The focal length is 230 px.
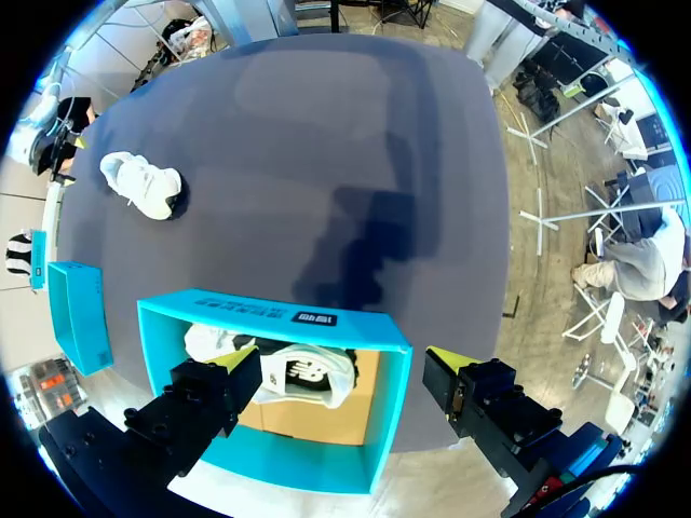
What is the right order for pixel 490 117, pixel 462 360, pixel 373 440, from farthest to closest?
pixel 490 117 → pixel 373 440 → pixel 462 360

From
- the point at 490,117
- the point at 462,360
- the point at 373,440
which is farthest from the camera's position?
the point at 490,117

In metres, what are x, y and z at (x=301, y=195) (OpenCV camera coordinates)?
(-0.069, -0.112, 0.358)

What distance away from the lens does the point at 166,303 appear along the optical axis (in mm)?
247

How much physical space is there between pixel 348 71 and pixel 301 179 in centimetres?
27.0

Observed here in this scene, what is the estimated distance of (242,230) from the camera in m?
0.361

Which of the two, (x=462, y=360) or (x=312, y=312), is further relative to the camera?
(x=312, y=312)

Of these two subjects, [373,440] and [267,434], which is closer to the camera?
[373,440]

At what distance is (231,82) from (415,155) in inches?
17.61

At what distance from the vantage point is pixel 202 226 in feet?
1.189

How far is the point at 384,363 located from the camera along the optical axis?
12.67 inches

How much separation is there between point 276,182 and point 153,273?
0.337 metres

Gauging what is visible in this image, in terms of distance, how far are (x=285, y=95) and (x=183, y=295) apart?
419 millimetres

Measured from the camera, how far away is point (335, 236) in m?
0.359

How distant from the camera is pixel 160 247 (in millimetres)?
366

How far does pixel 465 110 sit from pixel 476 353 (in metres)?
0.493

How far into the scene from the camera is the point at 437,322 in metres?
0.359

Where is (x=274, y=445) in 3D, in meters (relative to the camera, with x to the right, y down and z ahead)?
(-0.136, 0.356, 0.330)

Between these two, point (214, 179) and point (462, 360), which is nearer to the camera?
point (462, 360)

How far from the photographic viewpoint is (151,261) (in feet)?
1.204

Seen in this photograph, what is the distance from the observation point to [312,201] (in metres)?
0.358

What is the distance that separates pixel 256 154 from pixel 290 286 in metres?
0.245

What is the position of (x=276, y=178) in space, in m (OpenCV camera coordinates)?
(-0.114, -0.146, 0.358)
